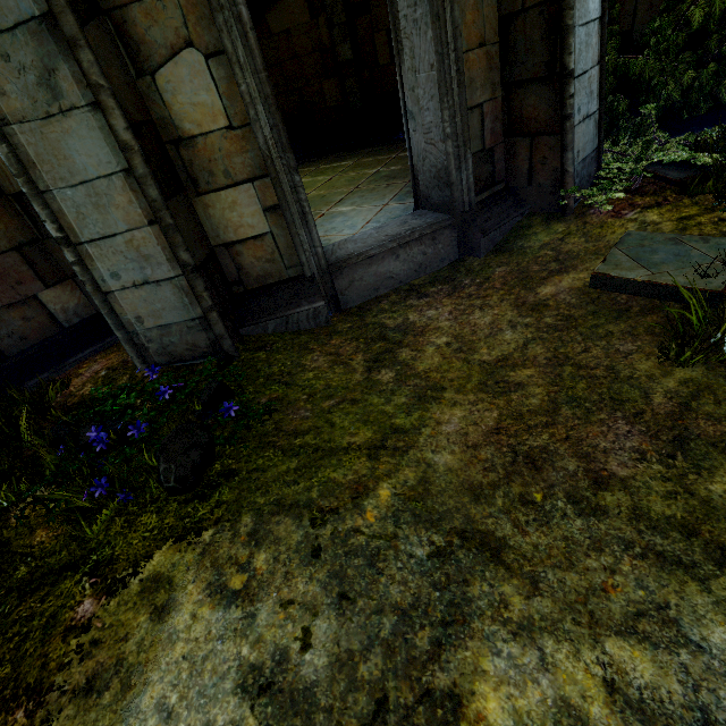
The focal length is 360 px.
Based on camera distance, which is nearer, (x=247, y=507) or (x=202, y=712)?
(x=202, y=712)

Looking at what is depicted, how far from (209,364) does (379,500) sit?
6.23ft

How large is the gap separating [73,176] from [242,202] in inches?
48.9

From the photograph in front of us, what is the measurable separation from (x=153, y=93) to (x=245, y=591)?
359 centimetres

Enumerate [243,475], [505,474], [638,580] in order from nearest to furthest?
[638,580] < [505,474] < [243,475]

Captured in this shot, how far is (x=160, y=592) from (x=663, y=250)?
4.08 m

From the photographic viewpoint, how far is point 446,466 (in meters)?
2.14

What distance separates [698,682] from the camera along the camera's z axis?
127cm

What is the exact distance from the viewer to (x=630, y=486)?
1.86 metres

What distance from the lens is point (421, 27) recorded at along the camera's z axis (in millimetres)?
3324

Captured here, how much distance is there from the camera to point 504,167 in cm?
434

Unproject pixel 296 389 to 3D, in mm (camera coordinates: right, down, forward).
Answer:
(-531, 213, 2902)

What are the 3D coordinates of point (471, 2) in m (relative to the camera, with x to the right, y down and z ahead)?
(1.00, -3.32, 3.34)

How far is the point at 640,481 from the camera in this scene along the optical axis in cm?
187

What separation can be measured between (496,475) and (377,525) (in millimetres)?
732

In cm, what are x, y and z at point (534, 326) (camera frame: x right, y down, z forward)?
(144, -31, 305)

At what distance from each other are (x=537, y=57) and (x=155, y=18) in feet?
11.0

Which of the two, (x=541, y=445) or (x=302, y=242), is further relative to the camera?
(x=302, y=242)

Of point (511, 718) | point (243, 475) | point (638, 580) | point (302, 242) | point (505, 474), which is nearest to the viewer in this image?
point (511, 718)

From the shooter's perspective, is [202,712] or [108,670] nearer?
[202,712]

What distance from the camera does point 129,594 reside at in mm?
1813

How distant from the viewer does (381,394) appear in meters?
2.77

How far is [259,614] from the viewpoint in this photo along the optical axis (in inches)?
64.1
